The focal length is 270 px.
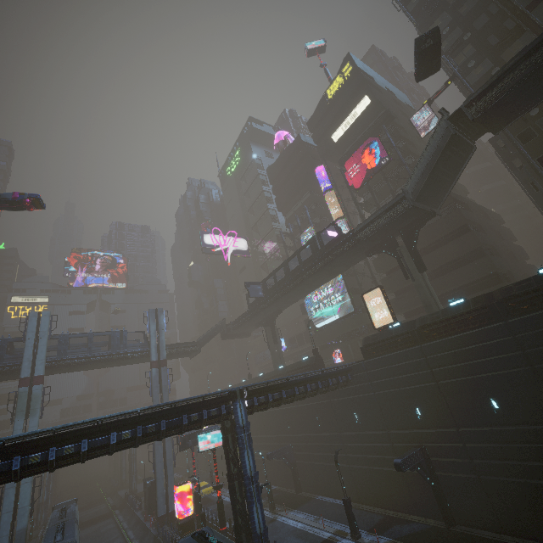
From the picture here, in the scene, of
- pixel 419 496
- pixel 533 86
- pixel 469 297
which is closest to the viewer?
pixel 533 86

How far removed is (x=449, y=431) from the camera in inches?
779

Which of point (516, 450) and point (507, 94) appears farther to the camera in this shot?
point (507, 94)

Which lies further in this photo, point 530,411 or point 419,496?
point 419,496

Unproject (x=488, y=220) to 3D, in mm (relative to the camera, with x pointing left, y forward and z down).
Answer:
(-27396, 34312, -6487)

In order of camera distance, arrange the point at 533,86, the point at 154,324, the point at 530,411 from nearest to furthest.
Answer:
the point at 530,411 → the point at 533,86 → the point at 154,324

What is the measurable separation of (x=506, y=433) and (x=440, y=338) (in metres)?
6.52

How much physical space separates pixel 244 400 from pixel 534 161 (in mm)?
31714

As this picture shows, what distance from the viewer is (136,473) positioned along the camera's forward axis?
5297 cm

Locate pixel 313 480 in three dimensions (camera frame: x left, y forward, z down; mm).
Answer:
(-4795, 31000, 23880)

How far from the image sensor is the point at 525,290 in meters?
17.1

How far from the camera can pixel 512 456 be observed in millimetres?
16891

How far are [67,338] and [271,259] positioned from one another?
43.3 meters

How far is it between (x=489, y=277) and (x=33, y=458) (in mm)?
38205

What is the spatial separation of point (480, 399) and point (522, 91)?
21711 millimetres

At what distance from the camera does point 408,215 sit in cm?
2547

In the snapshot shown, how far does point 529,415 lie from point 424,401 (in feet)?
20.7

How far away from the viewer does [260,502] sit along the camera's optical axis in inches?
695

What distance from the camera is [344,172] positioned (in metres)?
40.7

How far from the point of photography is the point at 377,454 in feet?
80.3

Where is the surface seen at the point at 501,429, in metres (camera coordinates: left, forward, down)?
(-14.73, 17.36, 10.12)

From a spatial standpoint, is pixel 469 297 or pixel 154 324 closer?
pixel 469 297

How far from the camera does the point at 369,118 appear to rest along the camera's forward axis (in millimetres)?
40844
